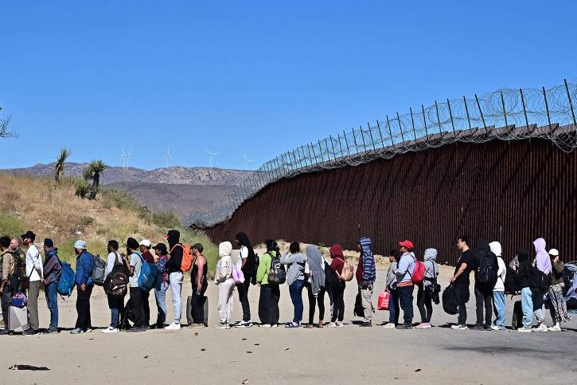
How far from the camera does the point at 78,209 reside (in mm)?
38707

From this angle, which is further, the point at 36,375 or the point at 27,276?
the point at 27,276

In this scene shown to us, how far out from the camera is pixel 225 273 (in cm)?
1524

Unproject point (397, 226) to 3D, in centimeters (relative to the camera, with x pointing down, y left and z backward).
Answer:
(120, -382, -3097)

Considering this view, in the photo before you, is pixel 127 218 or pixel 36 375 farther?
pixel 127 218

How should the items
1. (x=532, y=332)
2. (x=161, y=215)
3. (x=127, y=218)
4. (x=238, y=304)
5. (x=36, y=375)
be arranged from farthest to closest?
(x=161, y=215) → (x=127, y=218) → (x=238, y=304) → (x=532, y=332) → (x=36, y=375)

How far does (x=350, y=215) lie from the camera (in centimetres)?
3583

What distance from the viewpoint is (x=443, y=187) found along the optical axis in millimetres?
27645

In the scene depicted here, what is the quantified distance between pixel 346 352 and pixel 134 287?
14.2 ft

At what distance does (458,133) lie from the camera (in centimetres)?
2637

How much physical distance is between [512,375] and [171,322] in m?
8.20

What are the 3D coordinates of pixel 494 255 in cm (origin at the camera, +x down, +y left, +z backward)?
(107, -349, -1498)

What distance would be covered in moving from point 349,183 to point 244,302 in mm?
20613

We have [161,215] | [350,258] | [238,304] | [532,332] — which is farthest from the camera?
[161,215]

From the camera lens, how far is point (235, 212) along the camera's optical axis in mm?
59735

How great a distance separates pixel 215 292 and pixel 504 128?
8828mm

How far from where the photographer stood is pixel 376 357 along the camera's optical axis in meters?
11.8

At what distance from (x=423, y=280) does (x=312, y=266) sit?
6.42ft

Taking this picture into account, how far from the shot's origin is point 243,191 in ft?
191

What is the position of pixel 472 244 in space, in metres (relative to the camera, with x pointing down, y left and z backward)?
(1.48, -5.26, -25.31)

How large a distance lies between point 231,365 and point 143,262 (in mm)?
4117

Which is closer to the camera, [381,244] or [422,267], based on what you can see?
[422,267]

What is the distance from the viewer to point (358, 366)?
1112 cm
